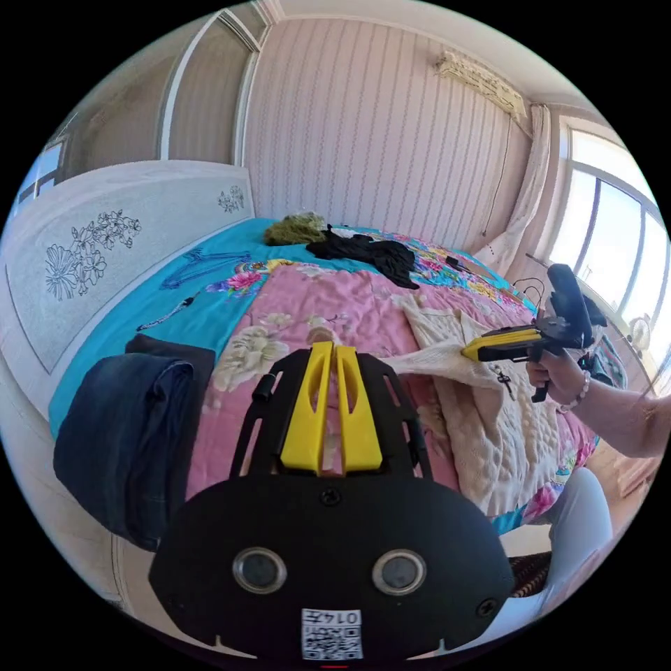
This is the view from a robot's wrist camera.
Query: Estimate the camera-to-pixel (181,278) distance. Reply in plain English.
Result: Pixel (181,278) sits about 0.587 m away.
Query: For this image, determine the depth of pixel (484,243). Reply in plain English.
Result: 1.641 m from the camera.
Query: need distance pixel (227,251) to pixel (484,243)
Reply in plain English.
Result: Roughly 2.402 m in a straight line.
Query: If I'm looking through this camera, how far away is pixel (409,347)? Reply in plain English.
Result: Close to 0.456 m.
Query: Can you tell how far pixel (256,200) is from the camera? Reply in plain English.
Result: It's 1.393 m away.
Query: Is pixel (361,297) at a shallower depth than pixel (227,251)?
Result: Yes
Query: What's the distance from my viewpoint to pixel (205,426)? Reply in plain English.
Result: Maybe 0.247 m.
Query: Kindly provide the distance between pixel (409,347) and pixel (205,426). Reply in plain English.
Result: It comes to 0.448 m.
